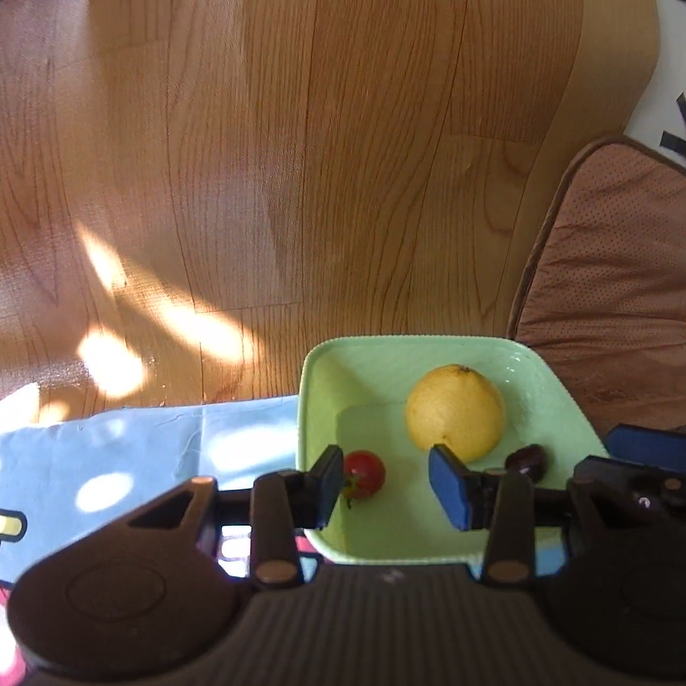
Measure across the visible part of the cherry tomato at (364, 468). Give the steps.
Actual size ≈ 2.8 cm
Edge pixels: (363, 498), (365, 450)
Apparent size = √((365 - 363)² + (498 - 450)²) = 48 px
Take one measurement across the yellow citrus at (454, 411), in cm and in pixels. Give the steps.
Actual size ≈ 6.4 cm
Edge pixels: (407, 397), (506, 427)
Apparent size = √((506 - 407)² + (427 - 397)²) = 103 px
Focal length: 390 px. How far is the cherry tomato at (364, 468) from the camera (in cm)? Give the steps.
Distance from the camera = focal length · actual size / apparent size = 390 · 2.8 / 48 = 22.8 cm
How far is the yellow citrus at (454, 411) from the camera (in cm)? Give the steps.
Distance from the camera = focal length · actual size / apparent size = 390 · 6.4 / 103 = 24.2 cm
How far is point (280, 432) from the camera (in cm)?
25.6
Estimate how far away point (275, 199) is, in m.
0.238
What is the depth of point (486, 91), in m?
0.210
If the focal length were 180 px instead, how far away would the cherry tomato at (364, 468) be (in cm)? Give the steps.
Distance from the camera = focal length · actual size / apparent size = 180 · 2.8 / 48 = 10.5 cm
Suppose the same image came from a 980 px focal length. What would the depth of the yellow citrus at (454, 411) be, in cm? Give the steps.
Distance from the camera = focal length · actual size / apparent size = 980 · 6.4 / 103 = 60.9 cm
